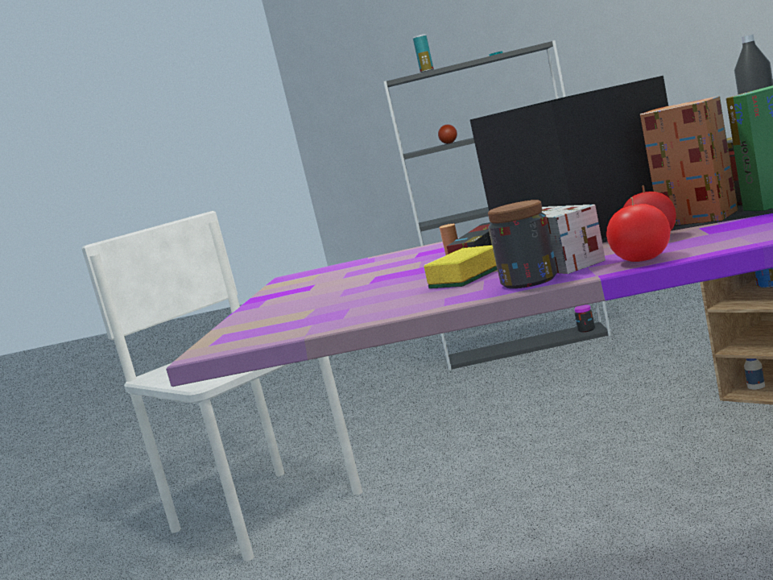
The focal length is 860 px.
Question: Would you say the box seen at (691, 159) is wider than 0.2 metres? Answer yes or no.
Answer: no

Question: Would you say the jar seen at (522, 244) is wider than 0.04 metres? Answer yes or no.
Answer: yes

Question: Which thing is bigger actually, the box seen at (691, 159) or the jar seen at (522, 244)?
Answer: box

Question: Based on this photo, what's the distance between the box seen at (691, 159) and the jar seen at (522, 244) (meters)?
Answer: 0.33

